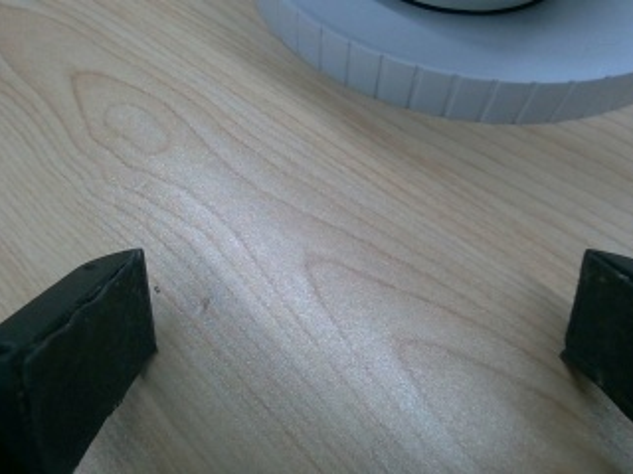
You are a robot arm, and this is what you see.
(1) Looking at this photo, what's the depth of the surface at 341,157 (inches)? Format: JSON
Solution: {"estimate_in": 4.7}
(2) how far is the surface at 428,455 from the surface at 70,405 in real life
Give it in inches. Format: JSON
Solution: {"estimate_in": 2.6}
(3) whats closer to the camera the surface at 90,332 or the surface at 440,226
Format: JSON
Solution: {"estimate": "surface at 90,332"}
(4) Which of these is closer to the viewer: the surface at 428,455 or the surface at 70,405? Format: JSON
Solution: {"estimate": "surface at 70,405"}
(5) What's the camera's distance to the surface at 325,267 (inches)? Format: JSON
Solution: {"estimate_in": 4.1}
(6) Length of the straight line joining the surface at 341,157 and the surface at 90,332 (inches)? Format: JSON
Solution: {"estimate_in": 3.0}
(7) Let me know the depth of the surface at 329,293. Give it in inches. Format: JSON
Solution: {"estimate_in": 4.0}
